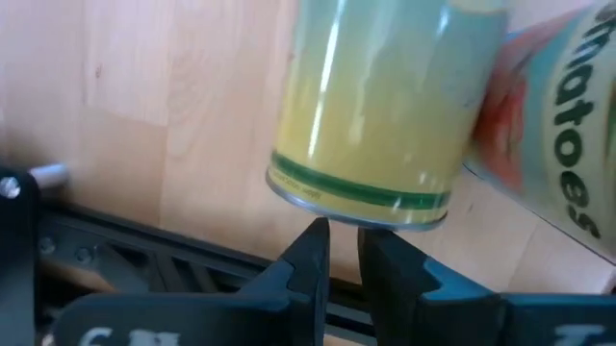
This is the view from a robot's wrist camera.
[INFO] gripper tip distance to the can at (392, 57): 2 inches
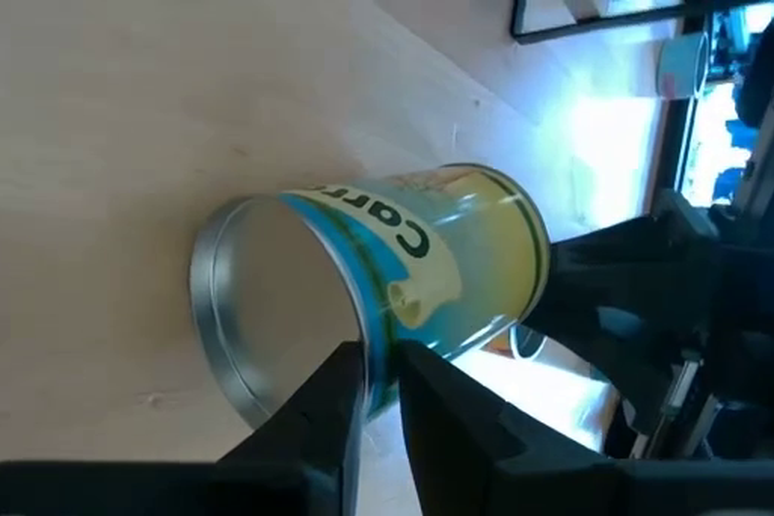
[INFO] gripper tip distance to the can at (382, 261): 1 inch
